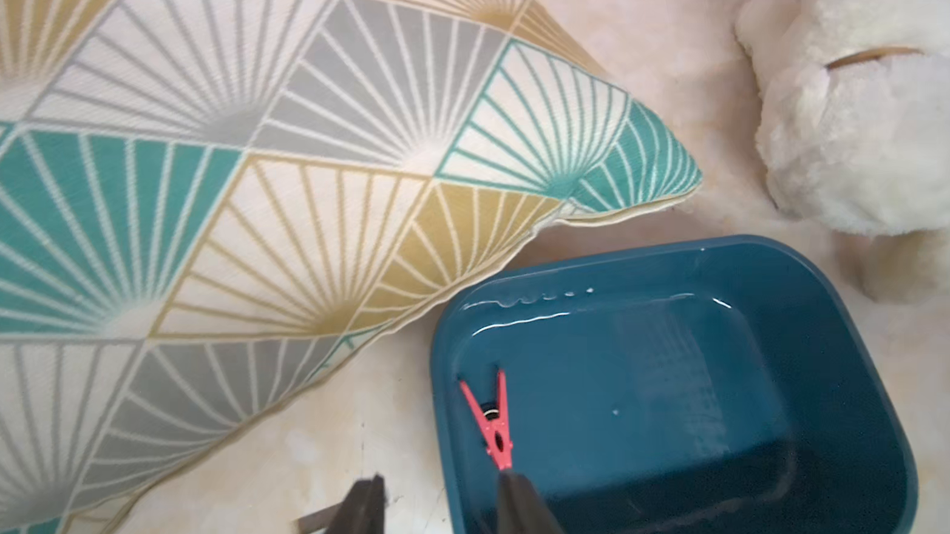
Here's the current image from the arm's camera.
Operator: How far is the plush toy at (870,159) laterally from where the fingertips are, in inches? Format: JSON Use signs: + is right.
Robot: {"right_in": 10.2}
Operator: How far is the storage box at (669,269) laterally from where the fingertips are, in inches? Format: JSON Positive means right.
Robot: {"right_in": 6.0}
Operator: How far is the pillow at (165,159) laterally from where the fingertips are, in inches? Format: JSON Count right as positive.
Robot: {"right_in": -3.9}
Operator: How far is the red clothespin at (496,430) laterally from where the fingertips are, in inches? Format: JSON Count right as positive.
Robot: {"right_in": 1.5}
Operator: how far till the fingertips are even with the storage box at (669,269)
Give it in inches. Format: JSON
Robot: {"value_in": 6.9}
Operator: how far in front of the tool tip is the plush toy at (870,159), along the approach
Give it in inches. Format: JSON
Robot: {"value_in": 7.2}
